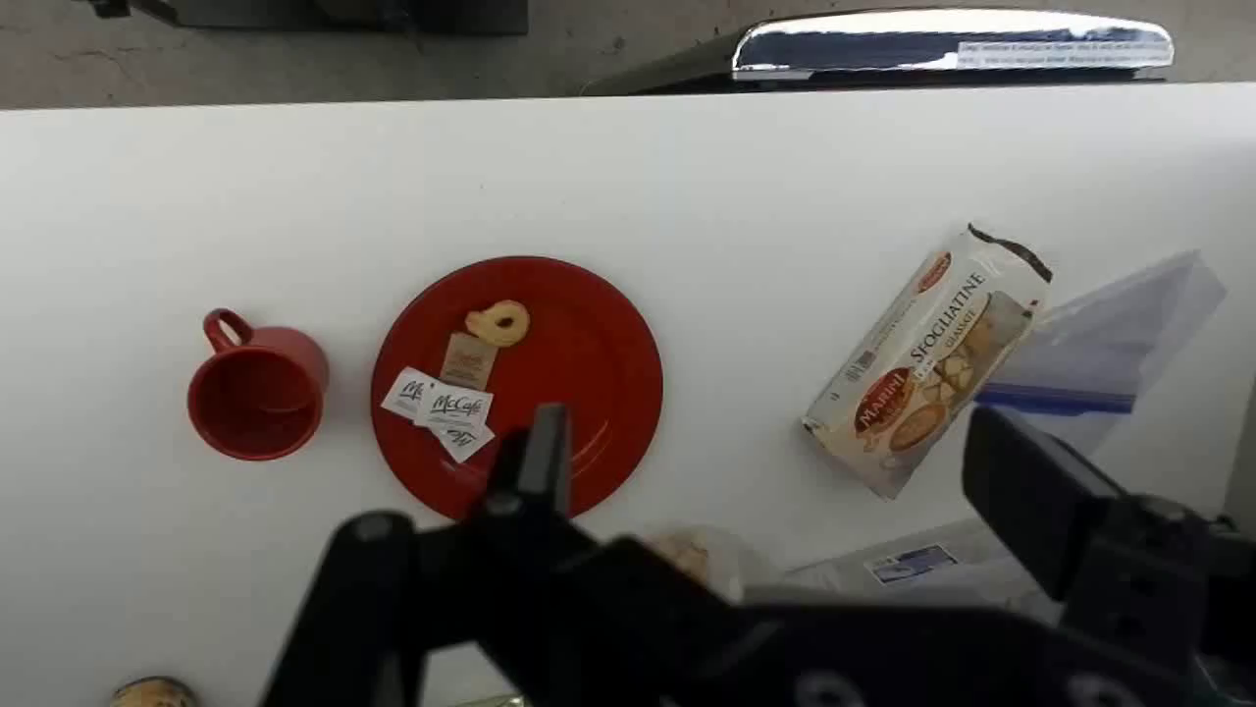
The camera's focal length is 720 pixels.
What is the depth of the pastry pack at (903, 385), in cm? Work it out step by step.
Actual span ≈ 25.5 cm
Opposite edges: (840, 465), (1019, 243)
Span in pixels = sqrt((1019 - 840)^2 + (465 - 243)^2) = 285 px
Distance = focal length * actual span / span in pixels = 720 * 25.5 / 285 = 64.4 cm
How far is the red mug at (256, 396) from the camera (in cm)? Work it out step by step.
Actual span ≈ 10.6 cm
Opposite edges: (242, 459), (272, 327)
Span in pixels = sqrt((272 - 242)^2 + (459 - 327)^2) = 135 px
Distance = focal length * actual span / span in pixels = 720 * 10.6 / 135 = 56.5 cm
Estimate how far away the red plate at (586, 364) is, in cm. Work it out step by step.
Actual span ≈ 25.4 cm
Opposite edges: (371, 391), (662, 382)
Span in pixels = sqrt((662 - 371)^2 + (391 - 382)^2) = 291 px
Distance = focal length * actual span / span in pixels = 720 * 25.4 / 291 = 62.8 cm
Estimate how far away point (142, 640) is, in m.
0.646
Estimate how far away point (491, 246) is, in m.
0.616
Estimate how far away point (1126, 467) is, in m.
0.837
